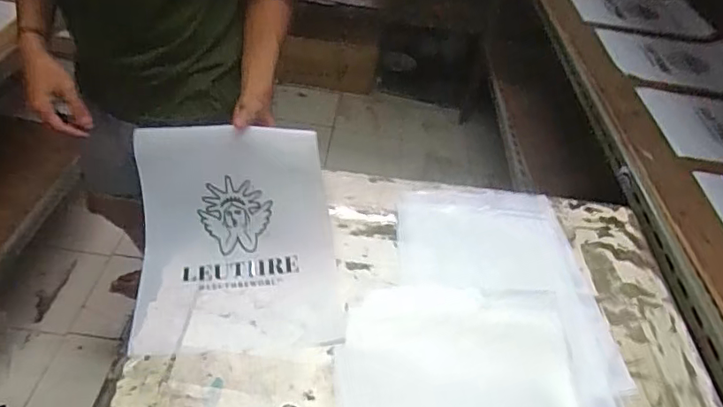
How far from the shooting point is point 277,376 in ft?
2.049

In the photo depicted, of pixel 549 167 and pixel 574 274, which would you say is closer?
pixel 574 274

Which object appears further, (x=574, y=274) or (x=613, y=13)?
(x=613, y=13)

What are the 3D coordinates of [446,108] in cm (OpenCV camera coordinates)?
(37.0, -41.2, 239.9)

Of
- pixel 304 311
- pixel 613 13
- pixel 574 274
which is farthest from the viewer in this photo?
pixel 613 13

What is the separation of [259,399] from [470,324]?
0.257m

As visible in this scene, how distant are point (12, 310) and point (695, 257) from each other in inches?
62.39

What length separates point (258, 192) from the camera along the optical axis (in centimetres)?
72.6

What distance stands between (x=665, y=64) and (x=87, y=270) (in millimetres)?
1632

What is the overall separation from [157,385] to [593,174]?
140.6 centimetres

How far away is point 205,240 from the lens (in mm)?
734

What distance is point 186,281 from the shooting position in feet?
2.302

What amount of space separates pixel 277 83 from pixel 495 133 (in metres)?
0.937

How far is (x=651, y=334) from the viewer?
721 millimetres

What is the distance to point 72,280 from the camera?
160.0 centimetres

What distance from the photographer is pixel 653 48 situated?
1.285m

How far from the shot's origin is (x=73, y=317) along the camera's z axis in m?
1.517

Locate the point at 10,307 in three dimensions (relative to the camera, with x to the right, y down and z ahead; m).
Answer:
(-0.947, 0.280, 1.490)

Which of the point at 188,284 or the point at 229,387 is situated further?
the point at 188,284

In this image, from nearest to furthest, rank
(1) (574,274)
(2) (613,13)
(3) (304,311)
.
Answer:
1. (3) (304,311)
2. (1) (574,274)
3. (2) (613,13)

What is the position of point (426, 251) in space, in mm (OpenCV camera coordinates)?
(94, 69, 796)

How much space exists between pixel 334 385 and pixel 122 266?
4.043ft

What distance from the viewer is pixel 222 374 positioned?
24.27 inches
